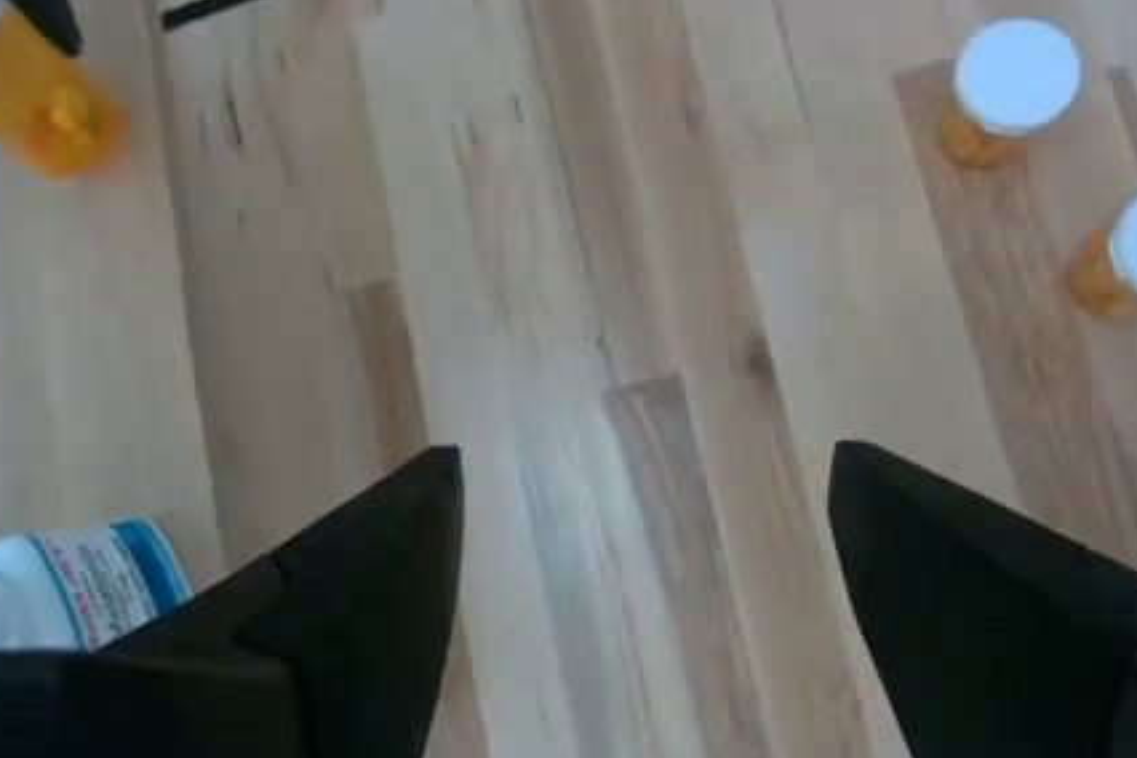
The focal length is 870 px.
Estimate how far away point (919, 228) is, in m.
0.403
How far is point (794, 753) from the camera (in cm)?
38.4
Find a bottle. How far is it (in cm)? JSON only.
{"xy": [57, 591], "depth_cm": 23.9}
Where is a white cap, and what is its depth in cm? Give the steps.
Pixel: (1018, 68)
Opposite edges: (956, 77), (1079, 77)
Size in the image = 1079 - 956 = 123 px
True size ≈ 4.5 cm
Distance from the camera = focal length * true size / size in the image = 870 * 4.5 / 123 = 31.8 cm
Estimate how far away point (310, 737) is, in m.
0.062
